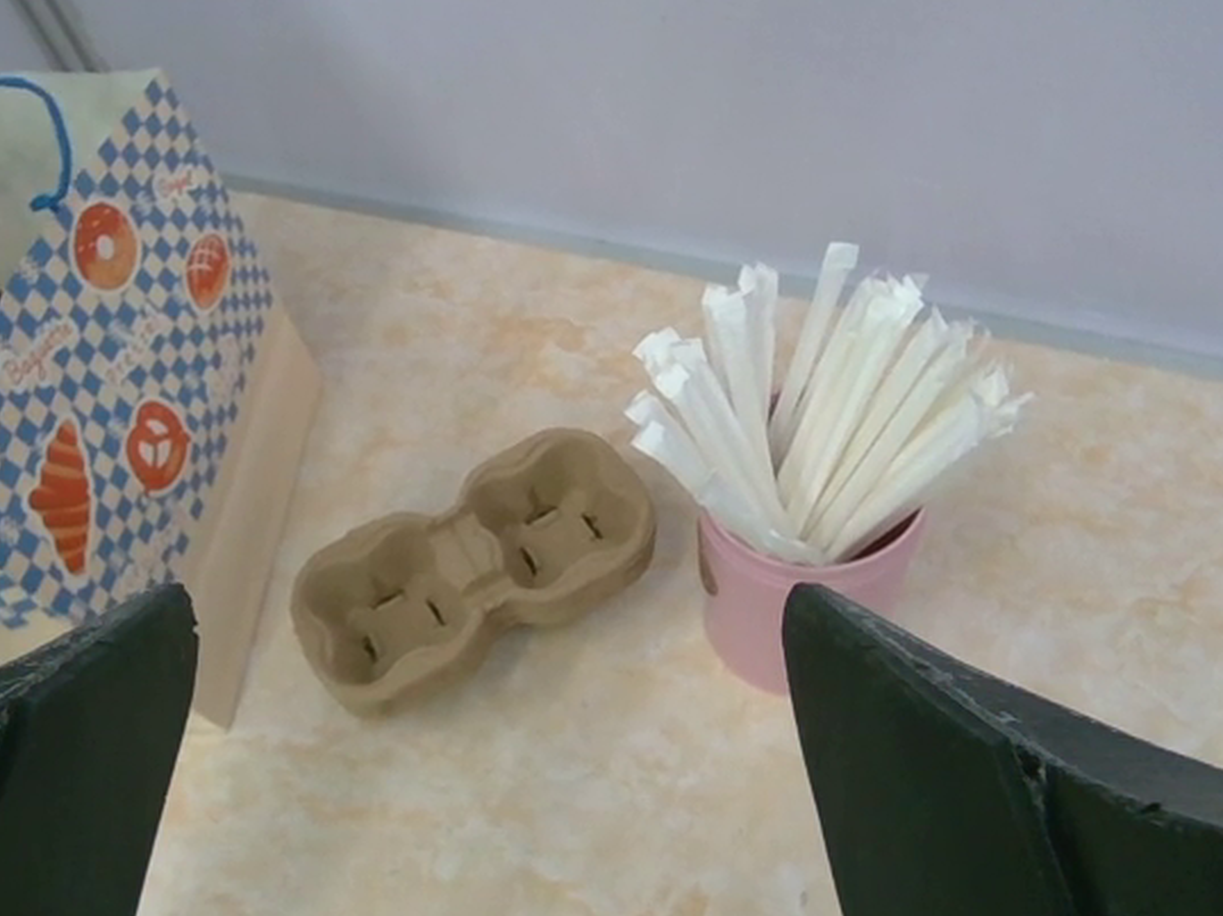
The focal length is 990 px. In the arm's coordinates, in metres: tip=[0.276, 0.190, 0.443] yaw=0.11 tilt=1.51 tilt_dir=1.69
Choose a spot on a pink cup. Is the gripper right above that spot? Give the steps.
Pink cup: pixel (751, 580)
Going straight down, the gripper lands: below the picture
Offset right in the picture ≈ 0.071 m
Offset up in the picture ≈ 0.165 m
Picture right, in the arm's axes = (cos(yaw), sin(yaw)) = (cos(0.11), sin(0.11)) = (0.994, 0.110)
Picture up, in the arm's axes = (-sin(yaw), cos(yaw)) = (-0.110, 0.994)
Move = offset right · picture right + offset up · picture up = 0.071 · (0.994, 0.110) + 0.165 · (-0.110, 0.994) = (0.052, 0.172) m
Goal = tip + move = (0.276, 0.190) + (0.052, 0.172) = (0.328, 0.362) m
Distance to move = √(0.052² + 0.172²) = 0.180 m
Lined up (within 0.02 m)? 0.180 ≥ 0.02, so no
